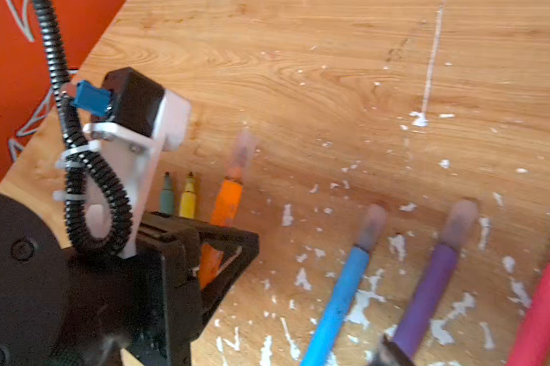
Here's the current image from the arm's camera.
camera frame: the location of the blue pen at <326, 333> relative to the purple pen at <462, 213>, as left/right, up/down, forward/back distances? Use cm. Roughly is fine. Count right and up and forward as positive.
-10, -8, +0

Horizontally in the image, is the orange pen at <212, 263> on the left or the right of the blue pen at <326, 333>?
left

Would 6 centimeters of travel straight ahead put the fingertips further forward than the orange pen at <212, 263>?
No

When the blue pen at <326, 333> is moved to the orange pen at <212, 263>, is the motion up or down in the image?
up

